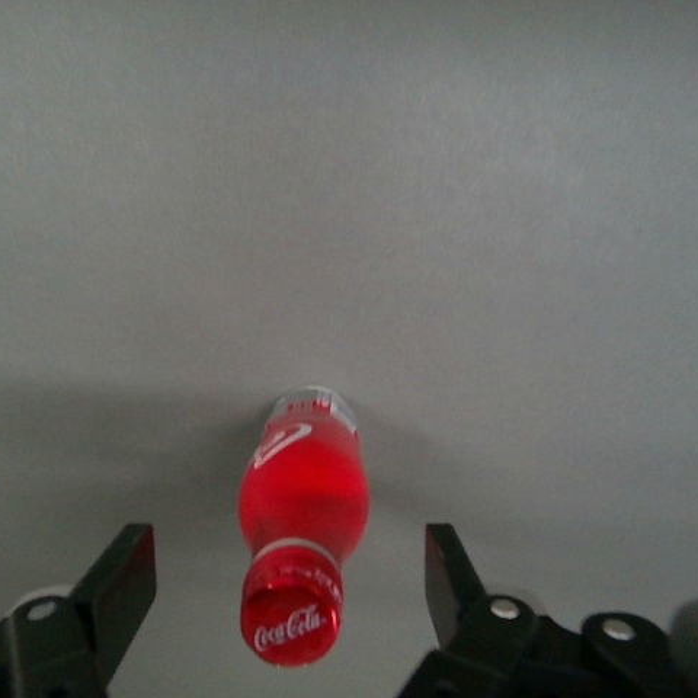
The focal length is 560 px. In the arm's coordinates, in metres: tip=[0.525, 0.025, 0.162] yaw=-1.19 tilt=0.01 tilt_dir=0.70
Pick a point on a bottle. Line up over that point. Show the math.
Bottle: at (303, 493)
Spot straight below the gripper: (290, 494)
Gap right in the image: about 0.004 m
Gap up in the image: about -0.001 m
Image right, in the arm's axes = (cos(yaw), sin(yaw)) = (cos(-1.19), sin(-1.19)) = (0.372, -0.928)
Image up, in the arm's axes = (-sin(yaw), cos(yaw)) = (0.928, 0.372)
Move = gap right * image right + gap up * image up = 0.004 * (0.372, -0.928) + (-0.001) * (0.928, 0.372) = (0.001, -0.004) m
Goal = tip + move = (0.525, 0.025) + (0.001, -0.004) = (0.526, 0.021) m
Length of the move = sqrt(0.001^2 + (-0.004)^2) = 0.004 m
Already lined up (within 0.02 m)? 0.004 < 0.02, so yes
